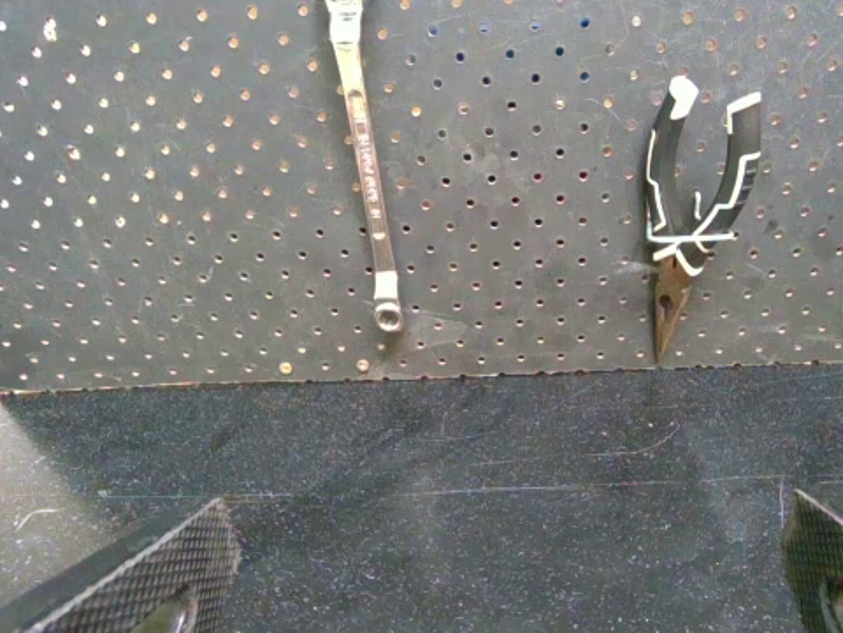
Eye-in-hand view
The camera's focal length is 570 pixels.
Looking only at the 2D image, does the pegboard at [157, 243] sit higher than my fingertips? yes
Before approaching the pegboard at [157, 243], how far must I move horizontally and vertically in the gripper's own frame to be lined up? 21.9 cm to the left, then 3.8 cm down
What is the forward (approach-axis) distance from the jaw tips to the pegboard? 24.0 cm
